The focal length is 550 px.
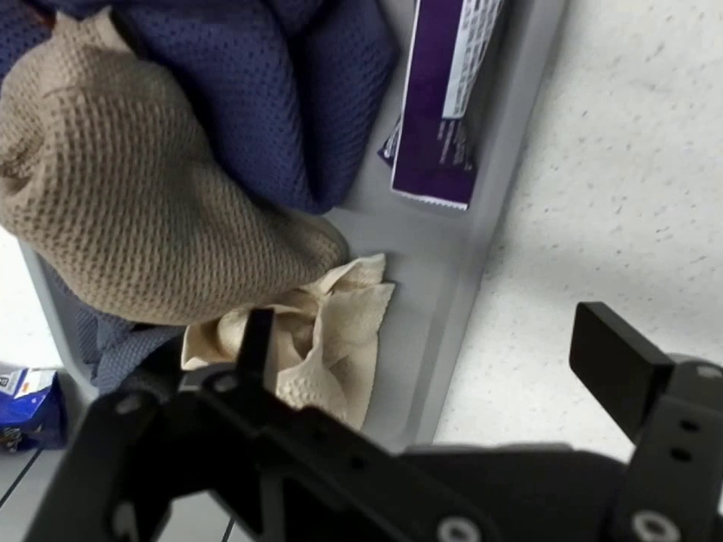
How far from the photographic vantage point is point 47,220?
0.210 m

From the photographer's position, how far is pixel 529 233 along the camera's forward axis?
1.012 ft

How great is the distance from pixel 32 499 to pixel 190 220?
397 millimetres

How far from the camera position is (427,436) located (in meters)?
0.413

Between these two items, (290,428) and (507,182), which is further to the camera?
(507,182)

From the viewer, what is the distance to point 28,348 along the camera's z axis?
468mm

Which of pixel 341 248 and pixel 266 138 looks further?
pixel 341 248

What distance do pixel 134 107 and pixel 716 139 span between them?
25.8cm

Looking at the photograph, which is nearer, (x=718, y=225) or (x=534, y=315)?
(x=718, y=225)

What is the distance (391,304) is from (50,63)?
22.9 centimetres

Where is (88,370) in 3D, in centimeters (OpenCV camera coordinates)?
(-23.0, 8.4, 44.9)

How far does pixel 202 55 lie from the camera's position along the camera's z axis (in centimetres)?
23.4

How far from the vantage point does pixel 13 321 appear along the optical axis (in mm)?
448

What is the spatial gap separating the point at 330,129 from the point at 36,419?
372mm

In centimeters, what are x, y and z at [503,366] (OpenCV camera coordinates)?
(9.4, 6.4, 37.4)

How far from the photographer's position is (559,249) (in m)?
0.311

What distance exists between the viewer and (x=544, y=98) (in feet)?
0.860

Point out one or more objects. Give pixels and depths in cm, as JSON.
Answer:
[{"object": "gray tray", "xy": [425, 300], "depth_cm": 34.7}, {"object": "cream cloth", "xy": [354, 346], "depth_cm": 36.8}, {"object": "bunched brown cloth", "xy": [128, 188], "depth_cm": 22.6}, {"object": "purple packet", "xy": [433, 143], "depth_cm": 25.7}]
